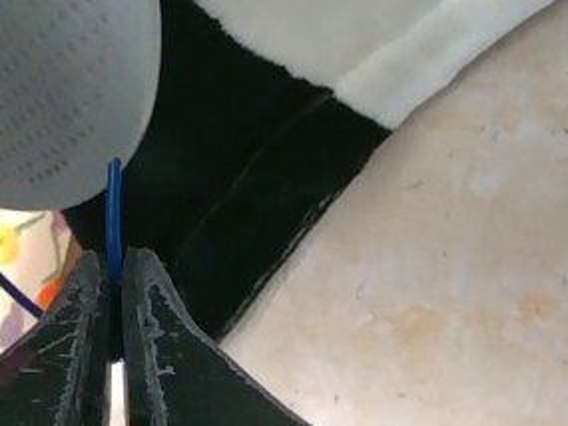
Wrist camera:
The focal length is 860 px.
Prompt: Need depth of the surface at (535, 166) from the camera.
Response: ~37.0 cm.

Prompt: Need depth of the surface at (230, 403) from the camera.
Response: ~8.5 cm.

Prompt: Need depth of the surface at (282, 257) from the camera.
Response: ~41.0 cm.

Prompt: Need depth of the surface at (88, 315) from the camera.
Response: ~10.9 cm.

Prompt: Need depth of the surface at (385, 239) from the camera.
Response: ~39.4 cm.

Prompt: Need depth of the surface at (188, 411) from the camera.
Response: ~8.2 cm.

